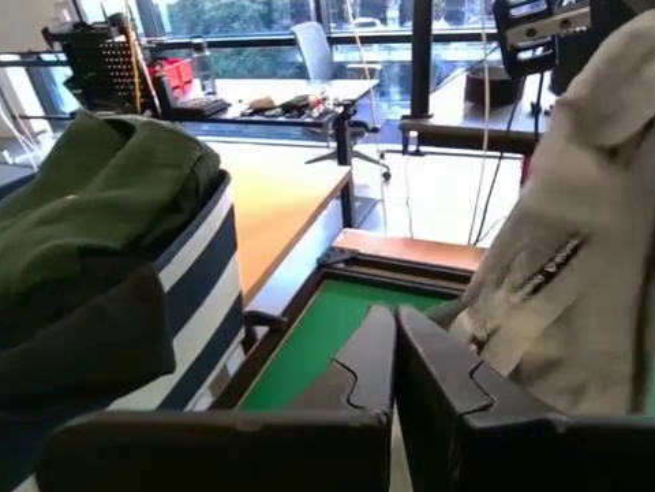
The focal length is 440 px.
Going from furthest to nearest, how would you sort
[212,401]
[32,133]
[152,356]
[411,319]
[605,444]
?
[32,133] → [212,401] → [152,356] → [411,319] → [605,444]

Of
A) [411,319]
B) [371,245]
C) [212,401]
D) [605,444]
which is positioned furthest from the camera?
[371,245]

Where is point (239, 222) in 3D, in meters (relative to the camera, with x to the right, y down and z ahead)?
(-0.194, -0.053, 0.995)

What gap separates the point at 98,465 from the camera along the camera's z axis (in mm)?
37

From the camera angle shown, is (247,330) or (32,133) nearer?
(247,330)

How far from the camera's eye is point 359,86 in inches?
95.45

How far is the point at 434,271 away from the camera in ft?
2.573

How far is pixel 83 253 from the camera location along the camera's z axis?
450 mm

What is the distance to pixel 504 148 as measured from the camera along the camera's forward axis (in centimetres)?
96.9

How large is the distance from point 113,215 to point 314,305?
36.6 cm

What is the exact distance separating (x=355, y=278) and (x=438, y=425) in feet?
2.388

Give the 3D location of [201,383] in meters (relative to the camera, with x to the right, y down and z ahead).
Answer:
(-0.158, 0.173, 0.562)

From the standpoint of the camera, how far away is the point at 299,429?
0.115ft

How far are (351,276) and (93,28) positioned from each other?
6.620 ft

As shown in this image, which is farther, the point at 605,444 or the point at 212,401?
the point at 212,401

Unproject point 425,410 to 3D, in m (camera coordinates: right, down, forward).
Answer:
(0.017, 0.028, 0.075)

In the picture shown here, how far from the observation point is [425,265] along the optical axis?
796 mm

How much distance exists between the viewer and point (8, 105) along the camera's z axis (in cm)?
380.9

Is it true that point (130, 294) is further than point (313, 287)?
No

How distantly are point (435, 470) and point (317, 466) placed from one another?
0.152 ft

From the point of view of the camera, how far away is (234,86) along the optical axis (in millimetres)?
2680

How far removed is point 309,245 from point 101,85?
6.156 feet

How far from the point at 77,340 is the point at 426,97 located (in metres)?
0.948
